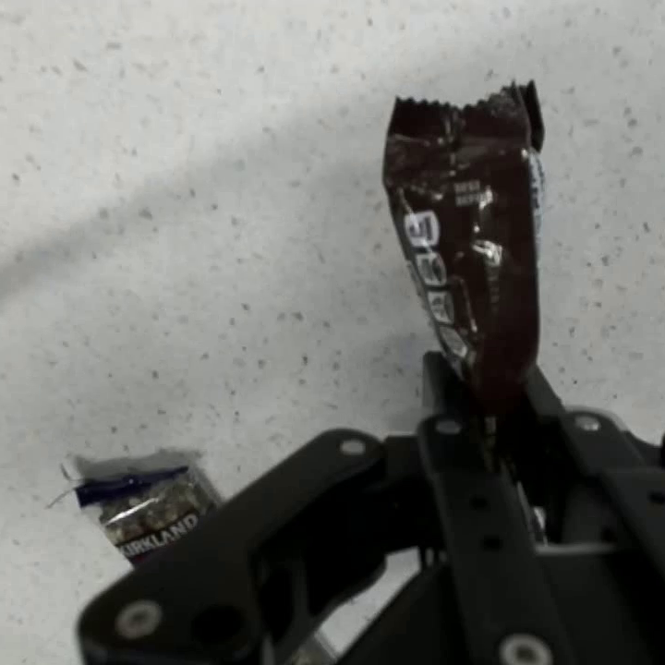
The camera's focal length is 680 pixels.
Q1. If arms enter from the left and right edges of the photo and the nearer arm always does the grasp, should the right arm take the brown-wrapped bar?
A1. yes

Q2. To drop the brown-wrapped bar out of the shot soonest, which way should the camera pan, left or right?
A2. left

